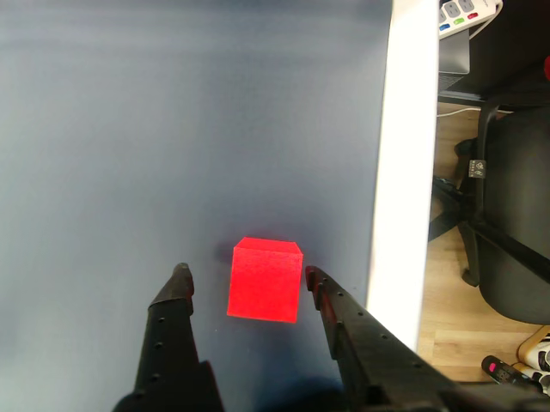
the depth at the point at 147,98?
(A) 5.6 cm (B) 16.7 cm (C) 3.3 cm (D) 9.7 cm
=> B
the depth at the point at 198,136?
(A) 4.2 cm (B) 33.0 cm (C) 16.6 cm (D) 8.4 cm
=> C
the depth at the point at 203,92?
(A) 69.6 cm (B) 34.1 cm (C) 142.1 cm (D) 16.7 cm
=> D
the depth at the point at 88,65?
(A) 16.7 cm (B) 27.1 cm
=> A
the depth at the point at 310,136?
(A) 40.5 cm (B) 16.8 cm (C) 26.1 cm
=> B
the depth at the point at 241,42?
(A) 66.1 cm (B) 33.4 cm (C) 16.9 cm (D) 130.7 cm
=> C
